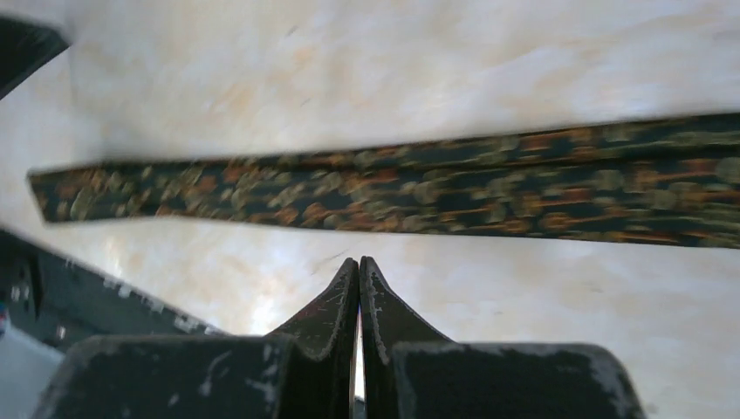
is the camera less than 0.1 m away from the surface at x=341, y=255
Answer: no
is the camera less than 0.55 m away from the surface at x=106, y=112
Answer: yes
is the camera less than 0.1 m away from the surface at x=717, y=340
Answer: no
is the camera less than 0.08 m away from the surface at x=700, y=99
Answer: no
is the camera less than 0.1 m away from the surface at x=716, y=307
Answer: no
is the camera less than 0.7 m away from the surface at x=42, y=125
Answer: yes
